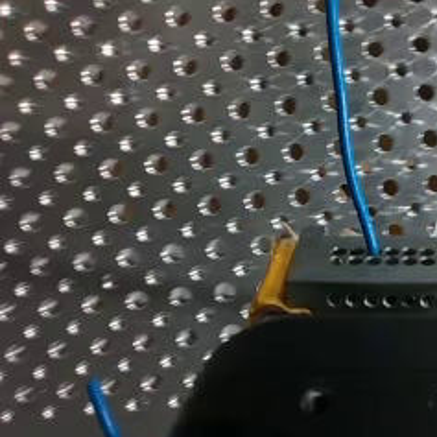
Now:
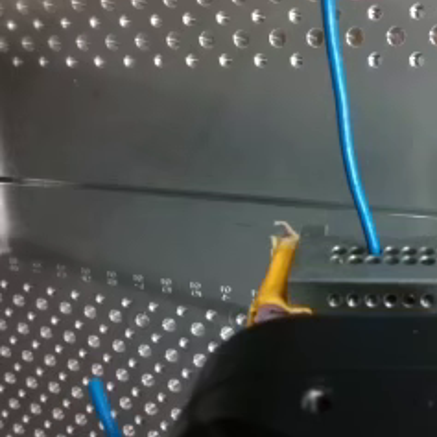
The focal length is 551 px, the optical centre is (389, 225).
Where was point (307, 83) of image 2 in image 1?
out of view
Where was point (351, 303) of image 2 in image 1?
moved
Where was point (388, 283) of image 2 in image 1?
moved
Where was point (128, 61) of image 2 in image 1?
out of view
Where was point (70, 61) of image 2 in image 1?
out of view
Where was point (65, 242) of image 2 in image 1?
out of view
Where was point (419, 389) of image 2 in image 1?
on the gripper
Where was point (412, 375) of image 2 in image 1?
on the gripper
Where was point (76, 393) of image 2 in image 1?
out of view
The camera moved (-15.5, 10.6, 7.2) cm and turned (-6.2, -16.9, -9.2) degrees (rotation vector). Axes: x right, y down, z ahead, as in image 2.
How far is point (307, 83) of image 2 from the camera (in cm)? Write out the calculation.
Match in image 1: out of view, so can't triangulate
Estimated depth ≈ 26.8 cm
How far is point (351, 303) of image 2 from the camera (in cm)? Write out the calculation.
Match in image 1: it moved, so can't triangulate
Estimated depth ≈ 11.6 cm
